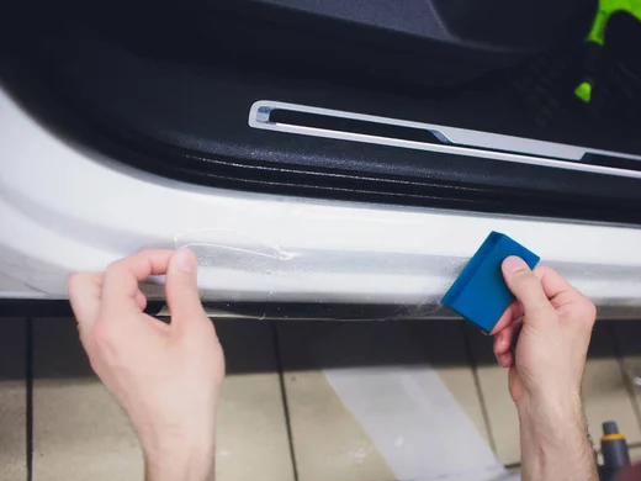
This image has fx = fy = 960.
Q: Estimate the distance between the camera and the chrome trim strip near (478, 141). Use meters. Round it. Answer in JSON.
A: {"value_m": 1.01}
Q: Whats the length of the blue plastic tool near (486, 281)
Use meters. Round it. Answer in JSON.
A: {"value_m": 0.09}
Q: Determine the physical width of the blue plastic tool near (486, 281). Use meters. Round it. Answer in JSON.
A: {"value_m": 0.06}
